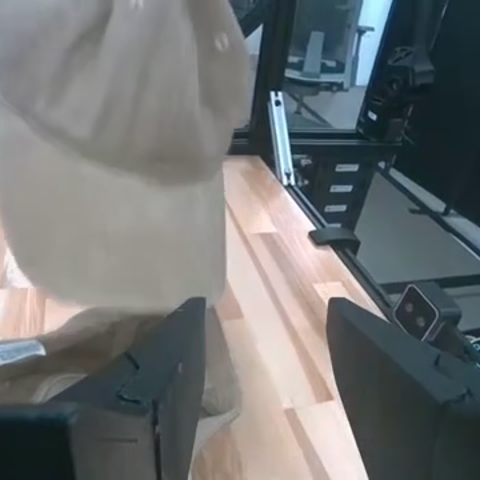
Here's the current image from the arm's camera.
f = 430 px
With a tolerance of 3.8 centimeters, is the gripper pointed at the hat located at x=104, y=175? no
Relative move from jaws to the white label located at x=10, y=352? left by 14.9 centimeters, then down by 10.0 centimeters, then forward by 13.2 centimeters
If the hand keeps moving straight where it points, how far until the fingertips are level with the hat located at x=104, y=175? 11.0 centimeters
